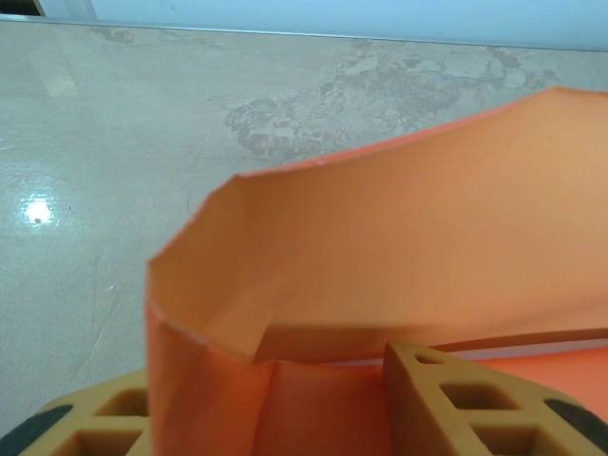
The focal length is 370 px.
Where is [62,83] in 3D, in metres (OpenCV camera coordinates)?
(-0.230, -0.137, 0.353)

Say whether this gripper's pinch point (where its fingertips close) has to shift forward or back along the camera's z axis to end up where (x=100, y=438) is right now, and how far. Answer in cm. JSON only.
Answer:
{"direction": "back", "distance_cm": 3.4}

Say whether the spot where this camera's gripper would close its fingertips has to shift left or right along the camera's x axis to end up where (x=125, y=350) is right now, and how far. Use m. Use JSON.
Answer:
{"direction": "left", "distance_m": 0.109}

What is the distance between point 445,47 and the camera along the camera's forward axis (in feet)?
1.463

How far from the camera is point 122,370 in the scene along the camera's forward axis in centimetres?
22.2

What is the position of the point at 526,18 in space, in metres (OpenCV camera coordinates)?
(0.314, -0.287, 0.508)

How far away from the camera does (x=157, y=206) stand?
0.288 metres

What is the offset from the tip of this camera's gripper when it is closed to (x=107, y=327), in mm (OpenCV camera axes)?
(-124, 31, 141)

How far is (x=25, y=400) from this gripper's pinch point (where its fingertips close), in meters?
0.207

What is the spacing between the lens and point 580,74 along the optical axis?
17.30 inches

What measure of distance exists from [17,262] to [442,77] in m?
0.432

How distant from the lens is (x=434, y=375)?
7.3 centimetres

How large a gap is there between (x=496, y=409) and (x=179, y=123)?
0.332m

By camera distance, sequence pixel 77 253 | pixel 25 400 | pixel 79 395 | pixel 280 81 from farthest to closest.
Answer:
1. pixel 280 81
2. pixel 77 253
3. pixel 25 400
4. pixel 79 395

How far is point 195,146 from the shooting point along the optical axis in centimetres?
32.4

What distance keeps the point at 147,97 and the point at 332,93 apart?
0.595 ft

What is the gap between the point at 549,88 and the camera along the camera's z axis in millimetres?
418

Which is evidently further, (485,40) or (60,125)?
(485,40)

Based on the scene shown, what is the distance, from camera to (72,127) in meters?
0.324

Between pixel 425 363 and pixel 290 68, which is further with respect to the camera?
pixel 290 68

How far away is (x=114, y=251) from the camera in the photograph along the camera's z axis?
26.4cm

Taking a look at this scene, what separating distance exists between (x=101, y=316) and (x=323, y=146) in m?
0.222

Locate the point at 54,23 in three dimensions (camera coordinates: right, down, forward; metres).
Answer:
(-0.272, -0.224, 0.405)

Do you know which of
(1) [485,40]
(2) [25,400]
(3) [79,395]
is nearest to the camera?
(3) [79,395]

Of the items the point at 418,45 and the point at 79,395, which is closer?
the point at 79,395

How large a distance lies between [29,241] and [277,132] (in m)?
0.214

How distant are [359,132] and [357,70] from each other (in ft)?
0.316
